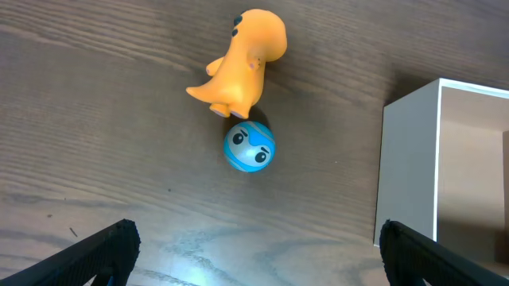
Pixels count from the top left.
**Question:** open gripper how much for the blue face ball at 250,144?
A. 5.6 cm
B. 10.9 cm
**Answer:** A

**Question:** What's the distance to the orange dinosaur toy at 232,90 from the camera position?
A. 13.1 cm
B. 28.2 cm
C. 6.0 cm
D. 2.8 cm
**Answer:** B

